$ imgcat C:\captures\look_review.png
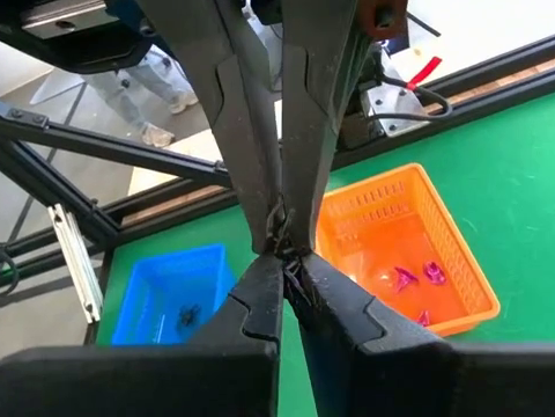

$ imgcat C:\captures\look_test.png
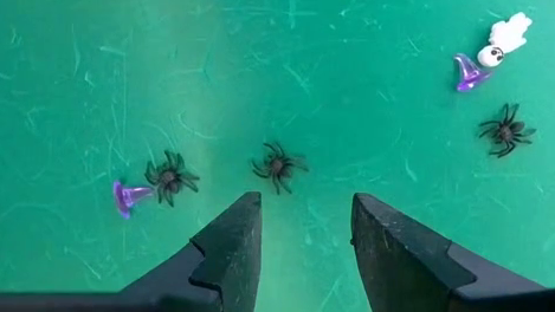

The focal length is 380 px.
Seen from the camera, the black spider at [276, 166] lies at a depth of 24.1 centimeters.
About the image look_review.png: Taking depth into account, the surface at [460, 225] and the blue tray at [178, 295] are 30.3 centimeters apart.
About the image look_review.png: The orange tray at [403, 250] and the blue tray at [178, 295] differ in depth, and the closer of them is the orange tray.
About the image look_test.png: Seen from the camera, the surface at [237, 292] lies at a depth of 7.1 centimeters.
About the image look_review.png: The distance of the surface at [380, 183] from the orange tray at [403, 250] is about 6.8 centimeters.
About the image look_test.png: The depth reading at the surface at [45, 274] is 24.9 centimeters.
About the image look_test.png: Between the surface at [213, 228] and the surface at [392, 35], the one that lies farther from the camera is the surface at [392, 35].
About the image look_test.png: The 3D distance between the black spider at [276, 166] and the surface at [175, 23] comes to 10.8 centimeters.
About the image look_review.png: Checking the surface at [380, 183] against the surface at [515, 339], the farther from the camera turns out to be the surface at [380, 183].
